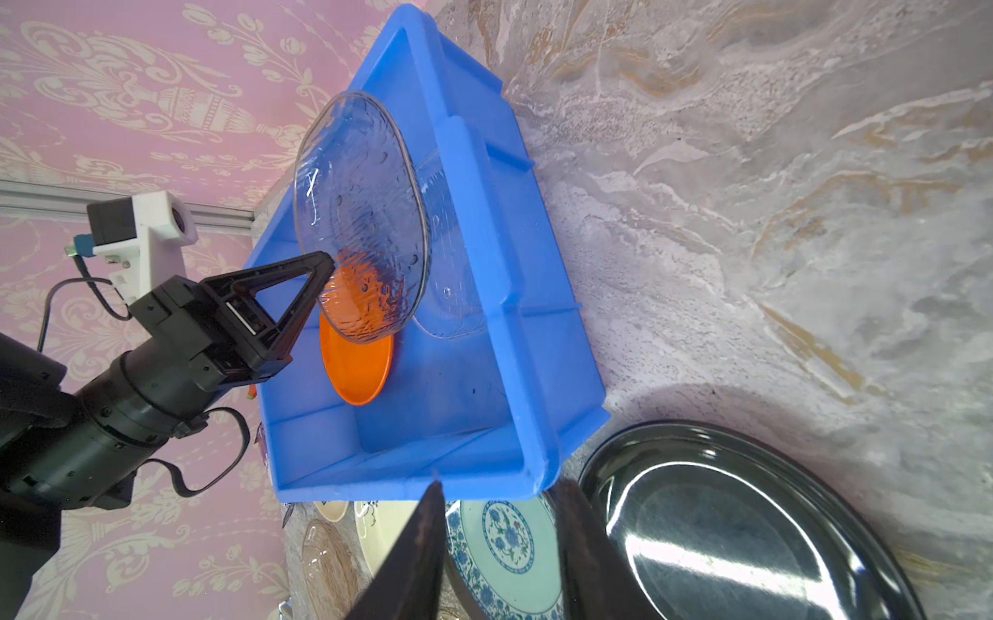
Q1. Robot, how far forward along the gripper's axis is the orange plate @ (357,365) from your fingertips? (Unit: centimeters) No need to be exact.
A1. 27 cm

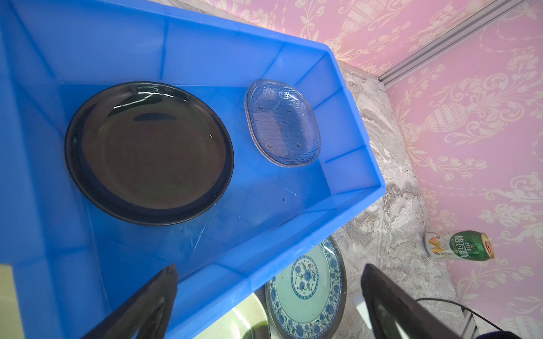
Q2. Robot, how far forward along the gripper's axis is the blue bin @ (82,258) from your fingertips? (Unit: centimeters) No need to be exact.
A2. 4 cm

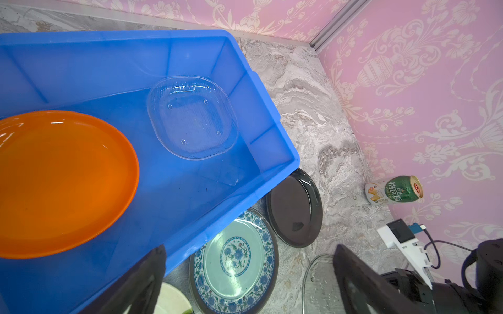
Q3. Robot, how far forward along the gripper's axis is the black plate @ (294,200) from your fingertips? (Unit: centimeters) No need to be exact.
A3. 23 cm

